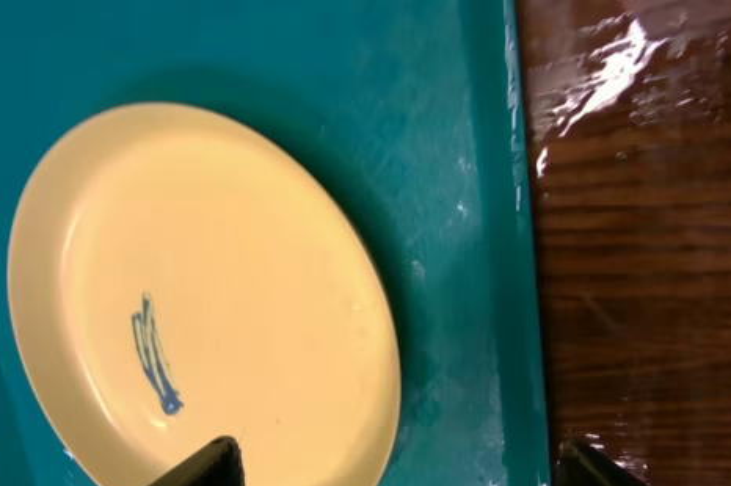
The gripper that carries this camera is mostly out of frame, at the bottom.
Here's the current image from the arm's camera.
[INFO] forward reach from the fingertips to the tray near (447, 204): 9.7 centimetres
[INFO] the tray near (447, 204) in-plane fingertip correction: right by 1.7 centimetres; up by 2.2 centimetres
